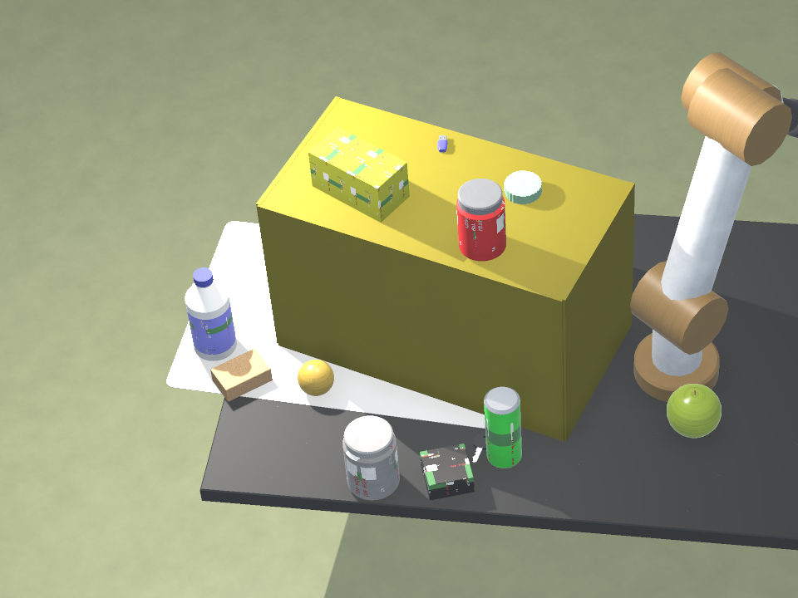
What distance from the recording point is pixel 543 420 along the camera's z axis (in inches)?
133.29

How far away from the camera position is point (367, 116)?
346.0cm

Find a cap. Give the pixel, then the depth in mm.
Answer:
(523, 187), 3310 mm

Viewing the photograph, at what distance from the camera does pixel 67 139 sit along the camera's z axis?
494.3 cm

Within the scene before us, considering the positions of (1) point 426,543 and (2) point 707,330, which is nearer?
(2) point 707,330

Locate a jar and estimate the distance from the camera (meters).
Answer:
(371, 458), 3.270 meters

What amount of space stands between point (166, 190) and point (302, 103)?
15.09 inches

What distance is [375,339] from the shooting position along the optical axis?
343.7cm

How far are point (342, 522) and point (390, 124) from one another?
39.56 inches

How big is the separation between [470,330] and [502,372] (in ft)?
0.284

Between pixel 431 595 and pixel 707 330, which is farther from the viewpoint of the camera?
pixel 431 595

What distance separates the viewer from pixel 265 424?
3.458 m

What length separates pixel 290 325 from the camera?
138.32 inches

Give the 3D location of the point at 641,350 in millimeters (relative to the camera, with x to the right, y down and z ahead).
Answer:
(373, 80, 3467)

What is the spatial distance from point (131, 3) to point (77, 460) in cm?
136.6

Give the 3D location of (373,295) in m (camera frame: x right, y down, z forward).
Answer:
(-0.038, -0.006, 3.362)

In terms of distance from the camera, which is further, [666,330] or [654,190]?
[654,190]

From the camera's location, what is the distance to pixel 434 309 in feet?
10.886

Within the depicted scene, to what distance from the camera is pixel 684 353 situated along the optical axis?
3.391 meters
